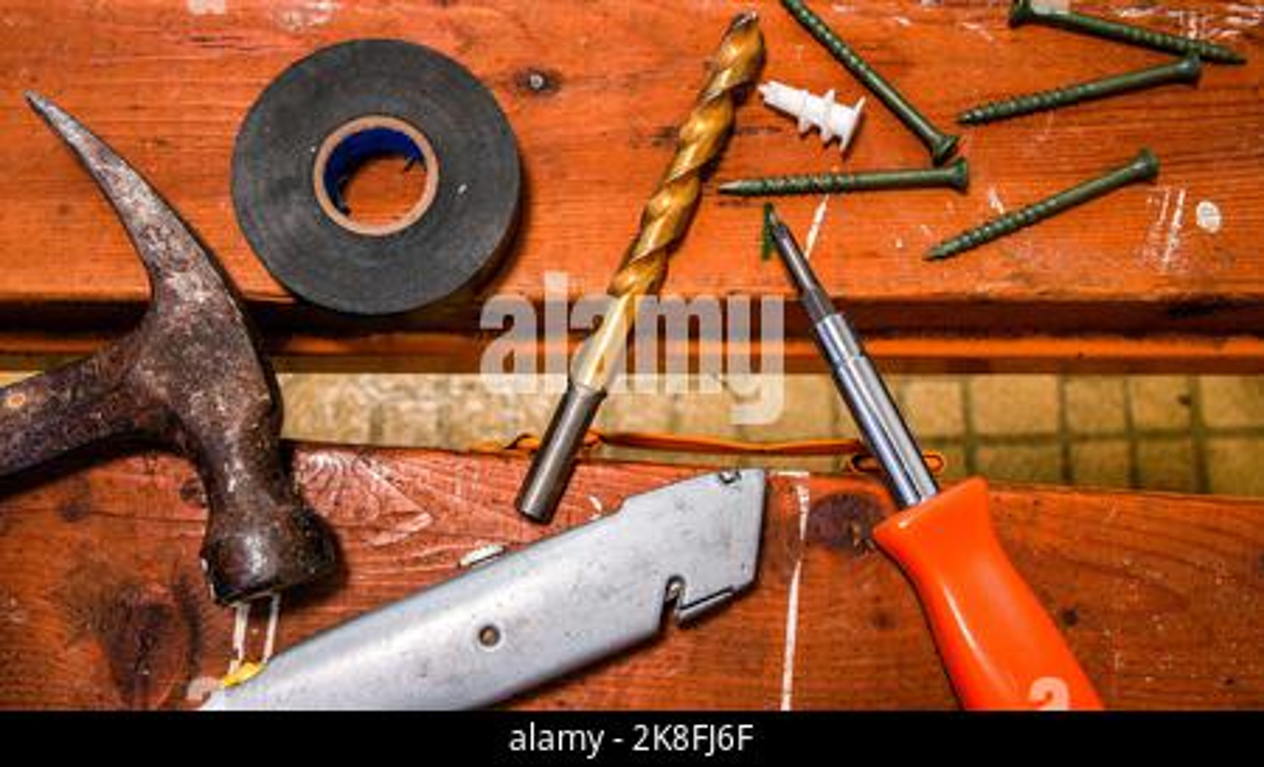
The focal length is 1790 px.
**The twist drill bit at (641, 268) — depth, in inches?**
16.5in.

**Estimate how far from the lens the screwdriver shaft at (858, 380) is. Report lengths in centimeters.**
39.8cm.

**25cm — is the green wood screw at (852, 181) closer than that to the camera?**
No.

